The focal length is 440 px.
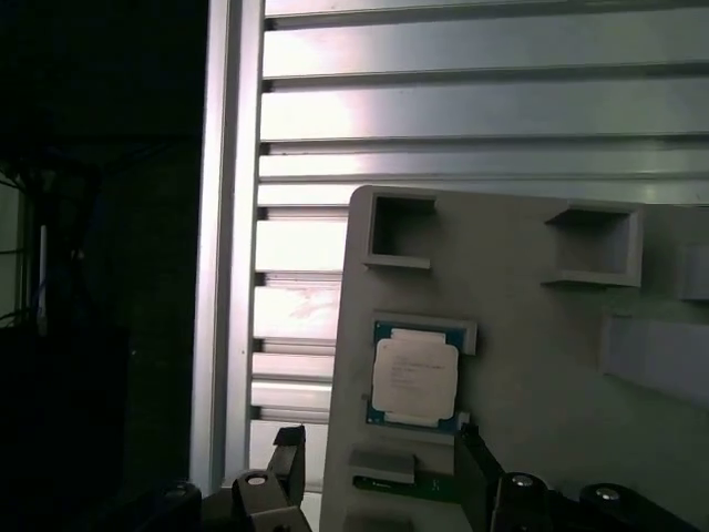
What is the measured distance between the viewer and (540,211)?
239 mm

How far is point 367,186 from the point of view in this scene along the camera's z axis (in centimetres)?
25.5

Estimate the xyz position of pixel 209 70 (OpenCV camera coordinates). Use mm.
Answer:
(-90, -127, 276)

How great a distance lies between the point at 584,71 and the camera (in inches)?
9.67

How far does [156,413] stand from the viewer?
3.750 feet

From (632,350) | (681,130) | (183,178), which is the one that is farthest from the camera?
(183,178)

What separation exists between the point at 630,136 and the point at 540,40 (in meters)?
0.075

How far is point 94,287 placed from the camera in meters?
1.178

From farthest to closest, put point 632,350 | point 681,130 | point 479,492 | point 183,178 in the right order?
1. point 183,178
2. point 681,130
3. point 632,350
4. point 479,492

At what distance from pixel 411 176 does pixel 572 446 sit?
170 mm

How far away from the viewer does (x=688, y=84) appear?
0.778 feet

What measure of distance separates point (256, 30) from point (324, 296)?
0.172m

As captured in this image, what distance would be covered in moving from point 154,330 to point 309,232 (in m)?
1.037

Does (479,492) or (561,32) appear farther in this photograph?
(561,32)

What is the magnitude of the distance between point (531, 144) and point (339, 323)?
5.84 inches

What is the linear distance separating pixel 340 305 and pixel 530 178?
0.422ft

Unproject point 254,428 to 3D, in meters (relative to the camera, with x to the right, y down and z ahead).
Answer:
(-0.058, 0.094, 0.260)

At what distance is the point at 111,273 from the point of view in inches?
46.25

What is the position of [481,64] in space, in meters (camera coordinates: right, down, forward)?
(0.075, -0.119, 0.253)

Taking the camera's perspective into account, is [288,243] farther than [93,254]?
No

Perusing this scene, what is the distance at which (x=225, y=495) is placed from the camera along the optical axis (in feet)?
0.351

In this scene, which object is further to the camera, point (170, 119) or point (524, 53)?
point (170, 119)

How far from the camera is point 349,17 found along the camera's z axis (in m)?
0.266
